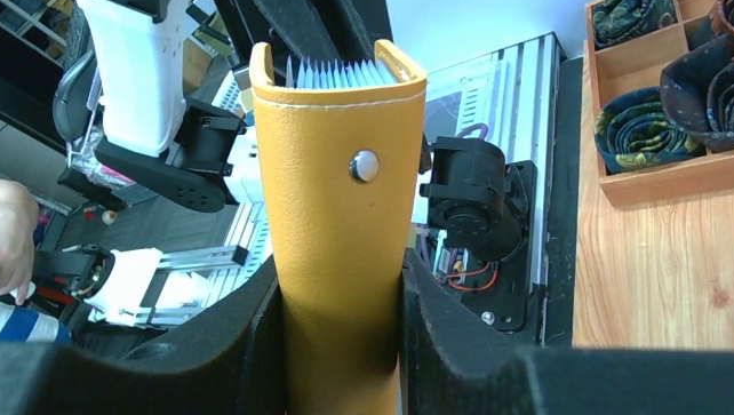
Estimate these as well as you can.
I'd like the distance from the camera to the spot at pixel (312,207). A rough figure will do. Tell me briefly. From the viewpoint of this photo, the spot at pixel (312,207) is 10 centimetres away.
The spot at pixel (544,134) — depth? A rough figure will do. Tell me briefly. The distance between the lens and the spot at pixel (544,134) is 58 centimetres.
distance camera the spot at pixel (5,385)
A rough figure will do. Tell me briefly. The spot at pixel (5,385) sits 3 centimetres from the camera.
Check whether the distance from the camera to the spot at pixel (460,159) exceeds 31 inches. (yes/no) no
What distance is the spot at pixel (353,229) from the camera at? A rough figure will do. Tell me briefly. The range from the camera to the spot at pixel (353,229) is 10 centimetres.
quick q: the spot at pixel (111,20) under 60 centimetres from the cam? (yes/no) yes
